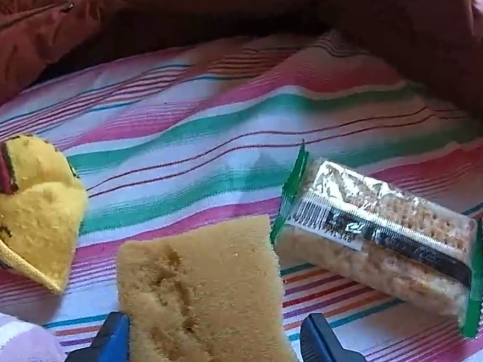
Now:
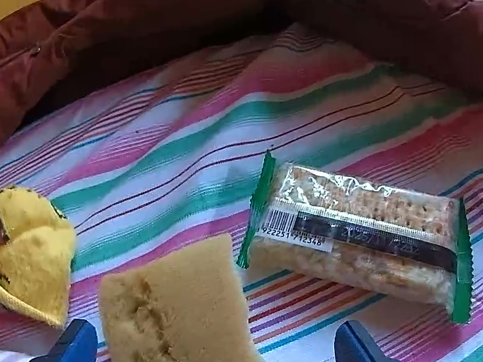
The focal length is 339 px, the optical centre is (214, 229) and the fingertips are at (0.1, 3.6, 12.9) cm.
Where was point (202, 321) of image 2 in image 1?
[233, 300]
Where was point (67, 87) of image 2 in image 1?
[89, 51]
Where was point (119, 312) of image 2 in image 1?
[140, 282]
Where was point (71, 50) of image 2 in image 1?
[106, 11]
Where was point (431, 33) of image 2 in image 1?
[469, 63]
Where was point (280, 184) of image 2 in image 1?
[314, 177]
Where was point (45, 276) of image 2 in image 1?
[52, 235]
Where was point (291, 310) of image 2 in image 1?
[311, 304]
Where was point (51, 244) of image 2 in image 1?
[63, 201]
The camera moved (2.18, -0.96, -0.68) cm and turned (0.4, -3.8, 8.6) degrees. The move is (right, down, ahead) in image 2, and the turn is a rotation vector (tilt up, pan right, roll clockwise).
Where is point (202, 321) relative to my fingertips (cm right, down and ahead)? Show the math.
Same point in image 1: (233, 300)
Lens distortion: small
Corrected for the turn = (233, 300) rotated by (-0.4, 3.8, -8.6) degrees = (266, 298)
Shift in x = 266 - 202 = 64 px
Pixels from centre = 266 - 214 = 52 px
Depth = (focal length × move right - pixels from centre × move ahead) / shift = (339 × 2.18 - 52 × (-0.68)) / 64 = (739.02 - (-35.36)) / 64 = 774.38 / 64 = 12.1 cm
Right of the camera = (x - centre x) × depth / focal length = (202 - 214) × 12.1 / 339 = -0.4 cm
Down from the camera = (y - centre y) × depth / focal length = (321 - 229) × 12.1 / 339 = 3.3 cm
Offset = (right, down, depth) - fingertips = (-0.4, 3.3, 12.1) - (0.1, 3.6, 12.9) = (-0.5, -0.3, -0.8) cm
Would closing now pinch that exact spot? yes
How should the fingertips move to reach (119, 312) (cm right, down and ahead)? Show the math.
Same point in image 1: (140, 282)
Lens distortion: small
Corrected for the turn = (140, 282) rotated by (-0.4, 3.8, -8.6) degrees = (172, 293)
Shift in x = 172 - 119 = 53 px
Pixels from centre = 172 - 214 = -42 px
Depth = (focal length × move right - pixels from centre × move ahead) / shift = (339 × 2.18 - (-42) × (-0.68)) / 53 = (739.02 - 28.56) / 53 = 710.46 / 53 = 13.4 cm
Right of the camera ≈ -4.0 cm
Down from the camera ≈ 3.4 cm
Offset = (right, down, depth) - fingertips = (-4.0, 3.4, 13.4) - (0.1, 3.6, 12.9) = (-4.1, -0.2, 0.5) cm
Would closing now pinch that exact spot? maybe
